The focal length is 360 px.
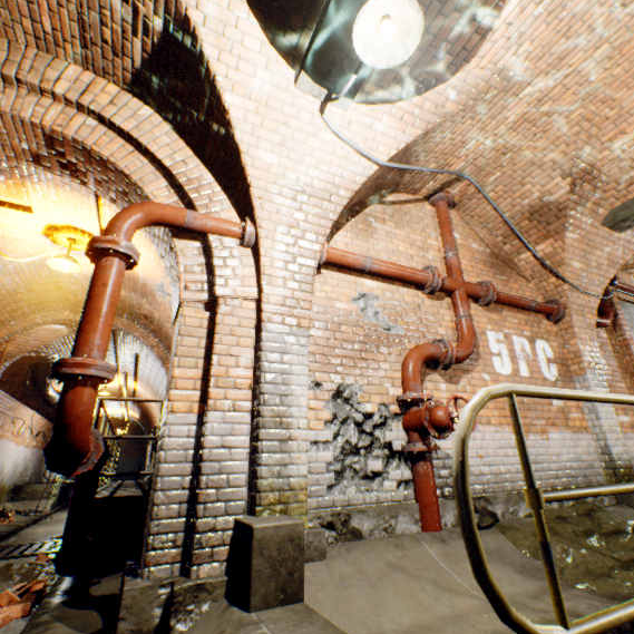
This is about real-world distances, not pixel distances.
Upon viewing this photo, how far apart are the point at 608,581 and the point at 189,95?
542 cm

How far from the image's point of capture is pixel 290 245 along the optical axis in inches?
141

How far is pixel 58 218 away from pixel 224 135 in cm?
355

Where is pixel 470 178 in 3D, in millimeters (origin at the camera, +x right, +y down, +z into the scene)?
(2208, -1980, 4981)

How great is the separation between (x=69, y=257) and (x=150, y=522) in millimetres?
4634

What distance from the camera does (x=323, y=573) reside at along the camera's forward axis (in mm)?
2576

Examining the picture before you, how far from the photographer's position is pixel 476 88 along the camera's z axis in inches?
144

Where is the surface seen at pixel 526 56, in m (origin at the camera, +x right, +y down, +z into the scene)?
(2.11, -2.62, 3.44)

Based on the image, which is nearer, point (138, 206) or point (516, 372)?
point (138, 206)

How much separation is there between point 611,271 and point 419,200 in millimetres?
3567

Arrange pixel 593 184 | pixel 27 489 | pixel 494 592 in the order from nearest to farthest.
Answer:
pixel 494 592, pixel 593 184, pixel 27 489

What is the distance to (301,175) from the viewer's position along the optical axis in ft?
11.8

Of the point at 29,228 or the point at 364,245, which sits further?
the point at 29,228

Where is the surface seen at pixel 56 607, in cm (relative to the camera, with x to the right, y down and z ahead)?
(-241, 269, 346)

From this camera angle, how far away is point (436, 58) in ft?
10.9

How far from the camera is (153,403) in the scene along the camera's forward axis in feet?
51.2

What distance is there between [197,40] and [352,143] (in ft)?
5.25

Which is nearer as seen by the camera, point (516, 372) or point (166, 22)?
point (166, 22)

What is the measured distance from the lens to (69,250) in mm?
5799

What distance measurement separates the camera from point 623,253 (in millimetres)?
5757

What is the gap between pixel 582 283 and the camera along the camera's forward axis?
558cm

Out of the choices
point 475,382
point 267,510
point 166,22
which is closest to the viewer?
point 267,510

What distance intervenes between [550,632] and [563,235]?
5536mm
